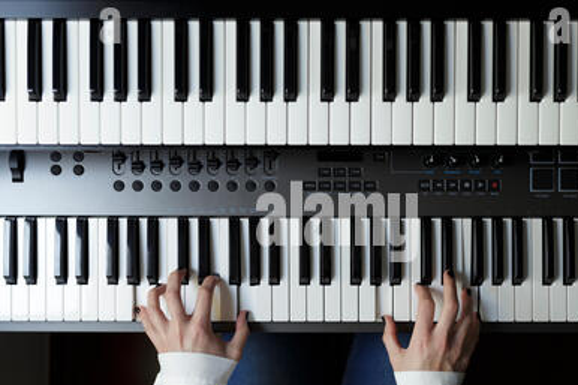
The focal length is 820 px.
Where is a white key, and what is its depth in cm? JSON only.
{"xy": [217, 90], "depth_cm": 93.0}
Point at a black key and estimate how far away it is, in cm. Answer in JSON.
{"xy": [35, 60], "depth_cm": 92.6}
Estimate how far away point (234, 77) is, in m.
0.928
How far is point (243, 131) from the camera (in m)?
0.932
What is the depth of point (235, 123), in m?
0.932
